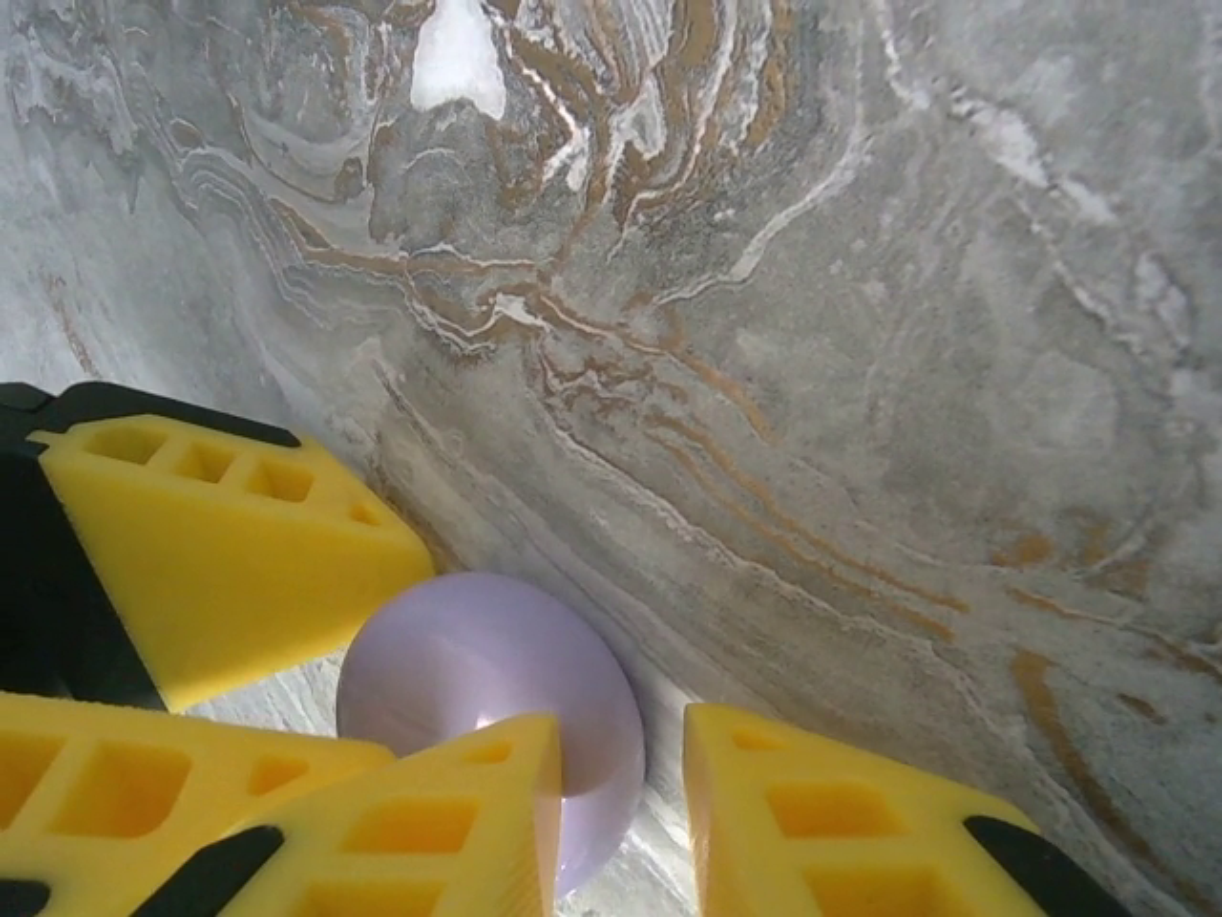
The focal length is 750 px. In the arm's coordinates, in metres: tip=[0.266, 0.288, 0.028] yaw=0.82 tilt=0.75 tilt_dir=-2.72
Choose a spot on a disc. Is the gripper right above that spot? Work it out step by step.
Disc: at (480, 669)
Going straight down, the gripper lands at: (679, 703)
Gap right in the picture ≈ -0.020 m
Gap up in the picture ≈ 0.005 m
Picture right, in the arm's axes = (cos(yaw), sin(yaw)) = (cos(0.82), sin(0.82)) = (0.682, 0.731)
Picture up, in the arm's axes = (-sin(yaw), cos(yaw)) = (-0.731, 0.682)
Move = gap right × picture right + gap up × picture up = -0.020 × (0.682, 0.731) + 0.005 × (-0.731, 0.682) = (-0.017, -0.011) m
New position = tip + move = (0.266, 0.288) + (-0.017, -0.011) = (0.249, 0.277) m
Distance to move = √((-0.017)² + (-0.011)²) = 0.02025 m
Lined up (within 0.02 m)? 0.02025 ≥ 0.02, so no
